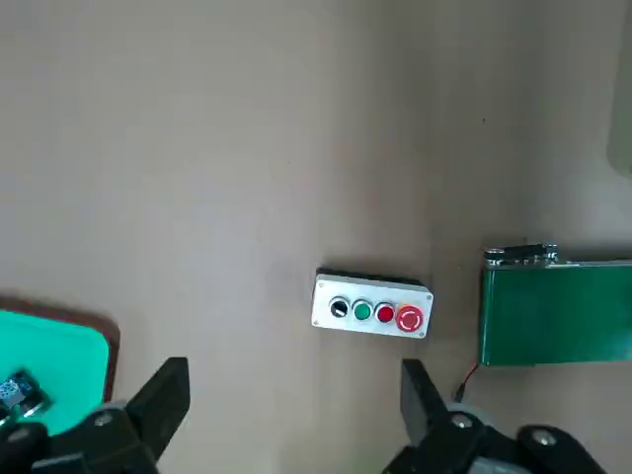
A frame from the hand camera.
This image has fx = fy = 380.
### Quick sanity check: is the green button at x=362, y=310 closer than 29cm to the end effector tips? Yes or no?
no

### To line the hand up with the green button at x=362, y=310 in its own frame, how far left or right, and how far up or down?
6.6cm right, 9.4cm down

